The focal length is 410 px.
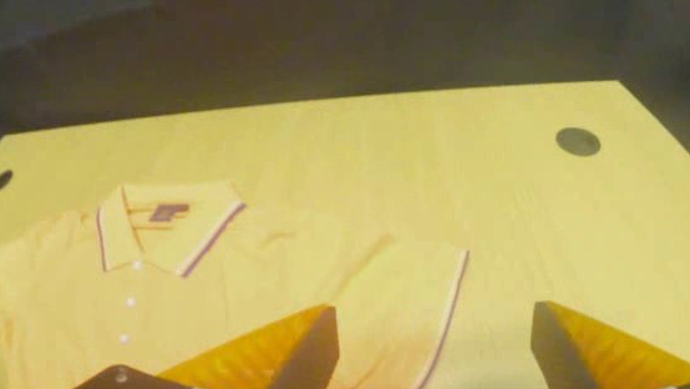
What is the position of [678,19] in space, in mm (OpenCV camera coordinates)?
(455, -268, 358)

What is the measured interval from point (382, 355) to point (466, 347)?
0.189 feet

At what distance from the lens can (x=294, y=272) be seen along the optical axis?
32.7cm

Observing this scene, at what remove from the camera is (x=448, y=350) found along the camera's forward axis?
0.252 m

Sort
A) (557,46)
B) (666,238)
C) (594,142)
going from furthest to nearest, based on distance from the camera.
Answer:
(557,46)
(594,142)
(666,238)

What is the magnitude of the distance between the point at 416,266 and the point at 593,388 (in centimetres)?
23.7

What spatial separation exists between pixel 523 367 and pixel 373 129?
34.8 cm

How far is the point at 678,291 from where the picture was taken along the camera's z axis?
0.743ft

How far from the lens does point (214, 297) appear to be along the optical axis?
12.35 inches

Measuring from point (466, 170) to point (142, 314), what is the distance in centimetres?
35.3

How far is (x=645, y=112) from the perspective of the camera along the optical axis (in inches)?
15.85

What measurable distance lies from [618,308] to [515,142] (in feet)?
0.799

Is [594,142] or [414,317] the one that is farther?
[594,142]

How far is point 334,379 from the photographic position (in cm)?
25.1

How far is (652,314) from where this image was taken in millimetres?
222

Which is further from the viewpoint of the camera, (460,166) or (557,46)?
(557,46)

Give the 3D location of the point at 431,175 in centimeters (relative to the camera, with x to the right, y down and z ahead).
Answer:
(8.8, -2.2, 39.9)

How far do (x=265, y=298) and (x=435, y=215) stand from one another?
17.0cm

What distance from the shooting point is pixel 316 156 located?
452 millimetres

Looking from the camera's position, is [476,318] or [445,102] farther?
[445,102]

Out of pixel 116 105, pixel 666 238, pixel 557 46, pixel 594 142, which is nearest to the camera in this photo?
pixel 666 238

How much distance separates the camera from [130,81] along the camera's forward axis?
541mm

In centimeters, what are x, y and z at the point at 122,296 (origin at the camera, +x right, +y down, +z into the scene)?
(-21.3, 11.3, 32.2)
